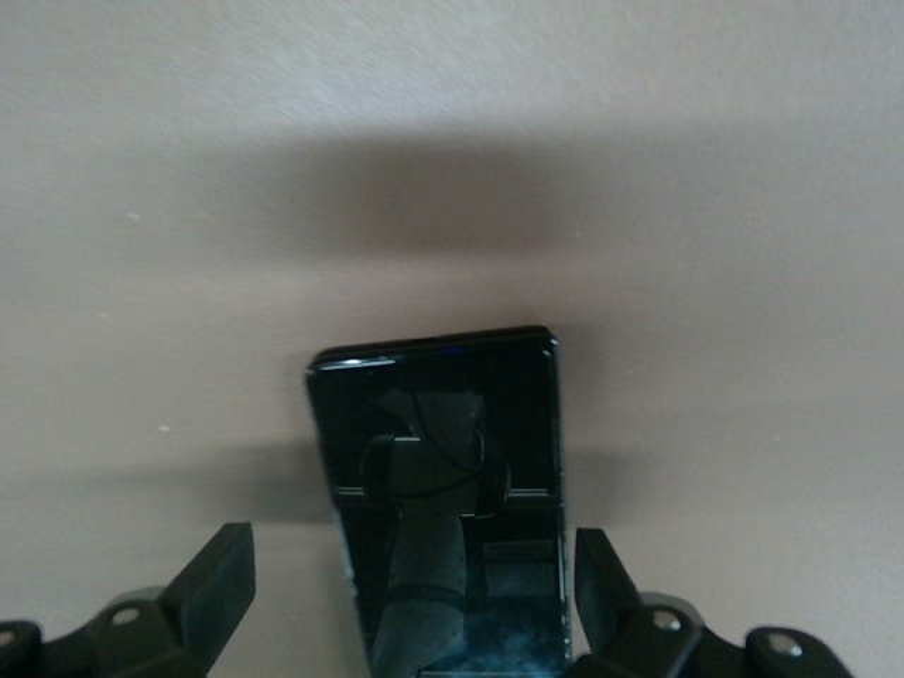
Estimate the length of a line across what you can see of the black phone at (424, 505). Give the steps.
Physical size ~ 6.8 cm
Opposite edges: (336, 510), (564, 499)
Size in the image = sqrt((564 - 336)**2 + (510 - 499)**2) = 228 px
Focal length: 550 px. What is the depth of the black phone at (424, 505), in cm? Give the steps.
Depth = focal length * physical size / size in the image = 550 * 6.8 / 228 = 16.4 cm
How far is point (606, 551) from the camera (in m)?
0.131
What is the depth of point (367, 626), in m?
0.179
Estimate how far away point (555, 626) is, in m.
0.178
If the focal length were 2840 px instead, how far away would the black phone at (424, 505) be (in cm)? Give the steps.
Depth = focal length * physical size / size in the image = 2840 * 6.8 / 228 = 84.7 cm
